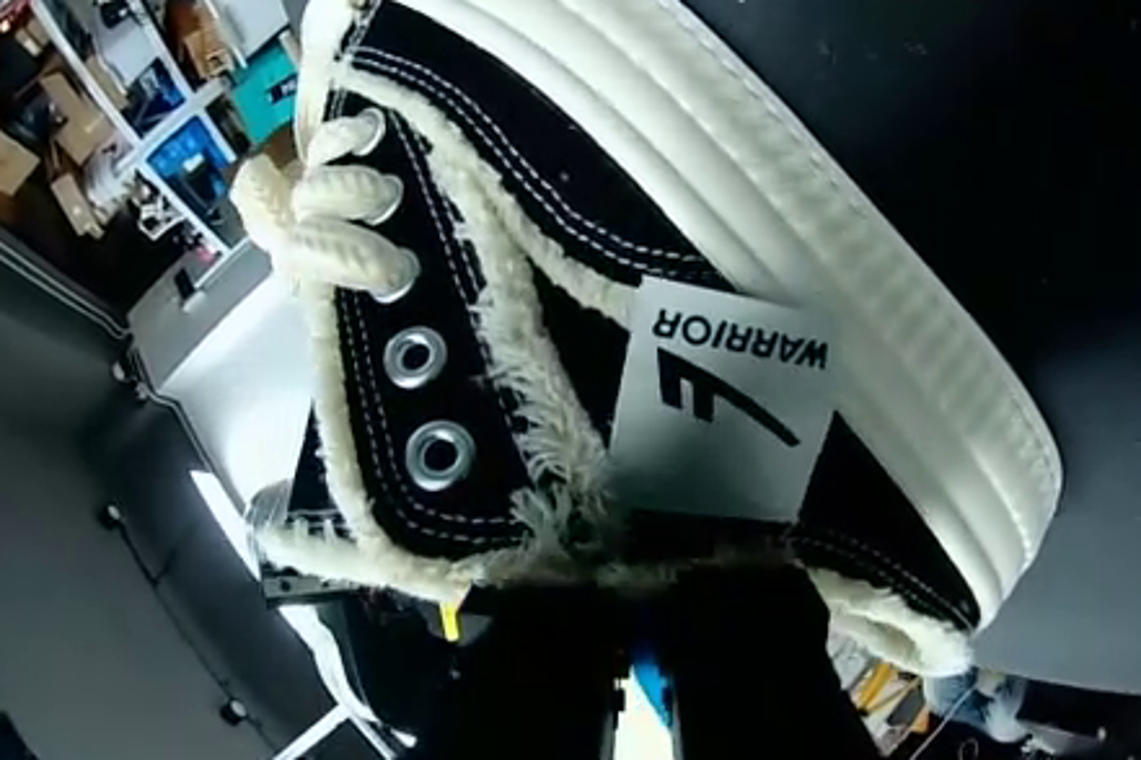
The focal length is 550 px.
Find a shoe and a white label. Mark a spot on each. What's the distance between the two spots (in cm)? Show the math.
Shoe: at (531, 140), depth ≈ 9.2 cm
White label: at (728, 381), depth ≈ 8.0 cm
Gap in the image plane ≈ 5.2 cm
Depth gap = 9.2 - 8.0 = 1.2 cm
Distance = sqrt(gap in the image plane^2 + depth gap^2) = sqrt(5.2^2 + 1.2^2) = 5.3 cm
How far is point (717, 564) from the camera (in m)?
0.08
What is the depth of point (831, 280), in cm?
8.5
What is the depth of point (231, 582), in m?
2.10
